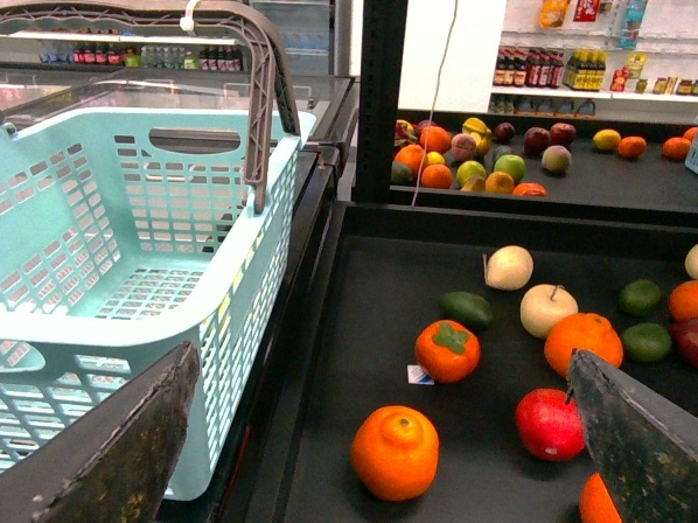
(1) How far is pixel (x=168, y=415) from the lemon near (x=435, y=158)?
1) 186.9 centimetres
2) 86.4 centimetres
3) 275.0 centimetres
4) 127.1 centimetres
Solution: 4) 127.1 centimetres
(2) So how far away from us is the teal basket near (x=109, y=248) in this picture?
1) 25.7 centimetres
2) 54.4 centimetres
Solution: 2) 54.4 centimetres
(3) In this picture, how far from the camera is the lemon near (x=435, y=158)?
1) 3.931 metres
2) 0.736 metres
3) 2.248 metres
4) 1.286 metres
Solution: 4) 1.286 metres
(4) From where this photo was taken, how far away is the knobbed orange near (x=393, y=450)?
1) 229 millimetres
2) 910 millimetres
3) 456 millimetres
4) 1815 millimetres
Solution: 3) 456 millimetres
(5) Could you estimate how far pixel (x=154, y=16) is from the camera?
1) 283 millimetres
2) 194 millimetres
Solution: 1) 283 millimetres
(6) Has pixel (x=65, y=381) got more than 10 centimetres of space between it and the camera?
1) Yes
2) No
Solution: 1) Yes
